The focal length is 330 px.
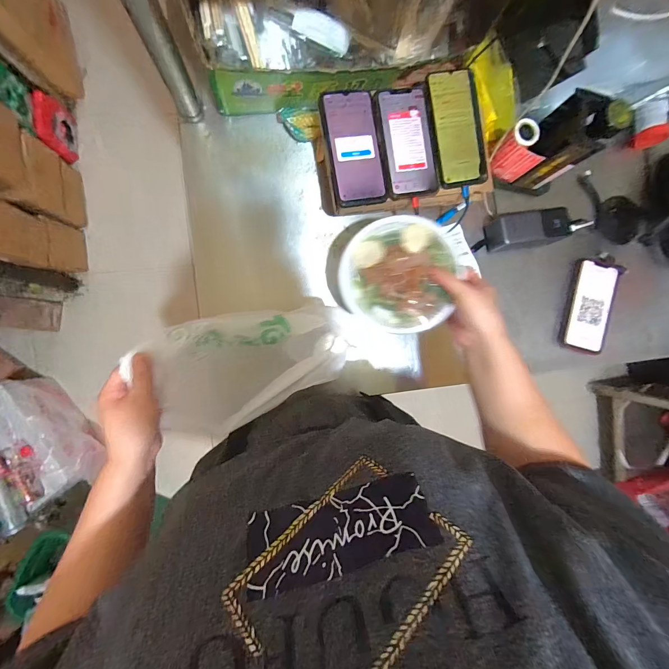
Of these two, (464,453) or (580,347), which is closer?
(464,453)

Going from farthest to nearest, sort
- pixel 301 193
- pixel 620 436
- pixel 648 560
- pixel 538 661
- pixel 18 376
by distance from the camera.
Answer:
pixel 620 436 > pixel 18 376 > pixel 301 193 > pixel 648 560 > pixel 538 661

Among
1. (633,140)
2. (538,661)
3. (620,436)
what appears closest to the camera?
(538,661)

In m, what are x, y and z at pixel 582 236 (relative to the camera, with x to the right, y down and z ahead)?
(0.490, -0.194, 0.650)

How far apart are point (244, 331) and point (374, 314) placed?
0.594 feet

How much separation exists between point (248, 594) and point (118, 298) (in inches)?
56.02

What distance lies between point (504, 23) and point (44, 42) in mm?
1333

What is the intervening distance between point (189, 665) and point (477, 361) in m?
0.381

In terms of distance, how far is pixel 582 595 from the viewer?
0.546 ft

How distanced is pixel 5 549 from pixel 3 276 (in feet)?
2.917

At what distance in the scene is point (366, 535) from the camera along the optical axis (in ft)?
0.697

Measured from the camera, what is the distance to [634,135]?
2.063 ft

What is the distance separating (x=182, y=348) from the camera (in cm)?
41.0

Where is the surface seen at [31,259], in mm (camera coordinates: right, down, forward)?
(-880, -217, 955)

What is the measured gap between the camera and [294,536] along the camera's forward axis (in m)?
0.220

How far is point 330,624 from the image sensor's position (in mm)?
176

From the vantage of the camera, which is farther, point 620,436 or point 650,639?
point 620,436

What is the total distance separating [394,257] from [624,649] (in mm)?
401

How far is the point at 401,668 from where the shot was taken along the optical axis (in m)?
0.155

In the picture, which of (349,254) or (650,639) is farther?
(349,254)

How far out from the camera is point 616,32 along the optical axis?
543 millimetres

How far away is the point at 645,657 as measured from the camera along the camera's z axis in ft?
0.479

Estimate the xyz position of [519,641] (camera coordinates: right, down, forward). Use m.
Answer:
(0.088, 0.147, 0.157)
